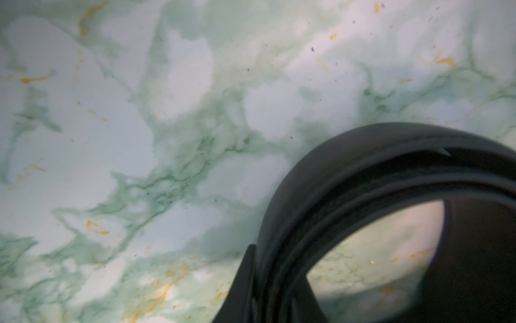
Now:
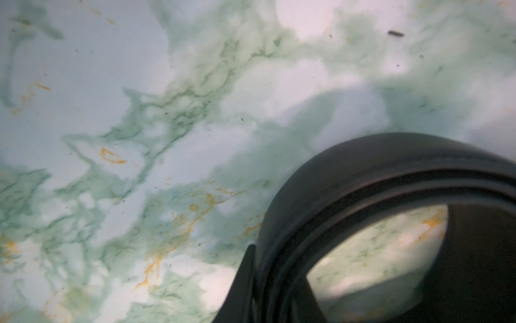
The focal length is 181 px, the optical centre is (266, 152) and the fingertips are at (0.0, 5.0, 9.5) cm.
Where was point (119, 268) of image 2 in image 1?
out of view
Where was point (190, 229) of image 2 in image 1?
[165, 293]
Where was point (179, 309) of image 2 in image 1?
out of view
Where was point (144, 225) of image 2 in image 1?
[122, 289]
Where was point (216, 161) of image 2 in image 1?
[192, 234]
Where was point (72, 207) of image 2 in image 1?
[55, 271]
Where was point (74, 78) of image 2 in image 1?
[67, 162]
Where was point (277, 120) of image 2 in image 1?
[246, 202]
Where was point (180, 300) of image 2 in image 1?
out of view
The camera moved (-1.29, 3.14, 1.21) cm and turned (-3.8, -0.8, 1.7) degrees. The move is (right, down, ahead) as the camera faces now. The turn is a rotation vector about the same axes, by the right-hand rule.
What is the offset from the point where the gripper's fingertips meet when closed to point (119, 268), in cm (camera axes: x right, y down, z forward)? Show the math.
Same point in image 1: out of view, so can't triangulate
Depth by eye ~ 10.4 cm
Right of the camera ~ -8.5 cm
Down from the camera ~ 6.3 cm
From the fingertips = (right, down, depth) - fingertips = (-8.5, 6.3, 10.4) - (0.0, 5.0, 9.5) = (-8.5, 1.3, 0.9) cm
Between the fingers? no
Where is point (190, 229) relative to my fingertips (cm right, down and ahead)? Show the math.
Same point in image 1: (165, 293)
Lens distortion: small
Corrected for the turn = (165, 293) rotated by (3.8, 0.8, -1.7) degrees = (177, 276)
Disparity in y = 276 - 229 = 47 px
Pixels from centre = 276 - 152 = 124 px
Depth = (focal length * move down - pixels from centre * move ahead) / disparity = (181 * 3.14 - 124 * 1.21) / 47 = (568.34 - 150.04) / 47 = 418.3 / 47 = 8.9 cm
Right of the camera ~ -3.8 cm
Down from the camera ~ 3.6 cm
From the fingertips = (right, down, depth) - fingertips = (-3.8, 3.6, 8.9) - (0.0, 5.0, 9.5) = (-3.8, -1.4, -0.6) cm
Between the fingers? maybe
